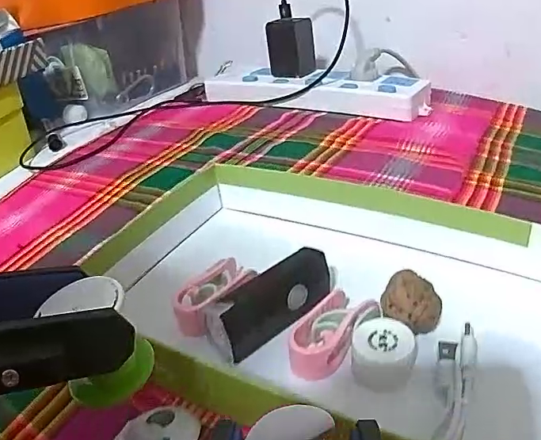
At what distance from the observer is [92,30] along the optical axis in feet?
1.803

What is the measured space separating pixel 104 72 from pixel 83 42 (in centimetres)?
5.1

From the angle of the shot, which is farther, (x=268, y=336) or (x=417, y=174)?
(x=417, y=174)

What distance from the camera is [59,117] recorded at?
2.027 ft

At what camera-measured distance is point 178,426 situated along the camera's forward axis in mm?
170

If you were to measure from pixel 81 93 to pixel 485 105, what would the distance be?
495 mm

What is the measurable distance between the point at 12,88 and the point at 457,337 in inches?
20.33

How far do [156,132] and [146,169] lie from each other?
102 mm

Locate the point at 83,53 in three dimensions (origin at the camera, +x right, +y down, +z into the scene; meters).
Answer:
(-0.237, -0.222, 0.570)

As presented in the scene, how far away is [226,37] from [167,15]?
3.63 inches

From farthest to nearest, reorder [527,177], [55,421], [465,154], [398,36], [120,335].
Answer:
[398,36] > [465,154] > [527,177] > [55,421] > [120,335]

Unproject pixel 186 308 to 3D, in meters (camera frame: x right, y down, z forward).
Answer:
(-0.041, 0.042, 0.231)

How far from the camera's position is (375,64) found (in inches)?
22.18

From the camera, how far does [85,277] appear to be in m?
0.157

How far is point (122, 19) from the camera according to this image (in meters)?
0.572

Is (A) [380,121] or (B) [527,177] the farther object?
(A) [380,121]

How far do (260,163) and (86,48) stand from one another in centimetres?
32.8

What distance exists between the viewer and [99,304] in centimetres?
14.4

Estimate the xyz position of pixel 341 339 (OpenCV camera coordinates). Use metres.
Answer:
(0.031, 0.051, 0.204)

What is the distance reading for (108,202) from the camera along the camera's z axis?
384mm

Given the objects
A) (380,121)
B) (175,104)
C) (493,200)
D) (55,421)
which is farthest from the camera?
(175,104)

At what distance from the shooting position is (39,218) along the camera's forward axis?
0.384m
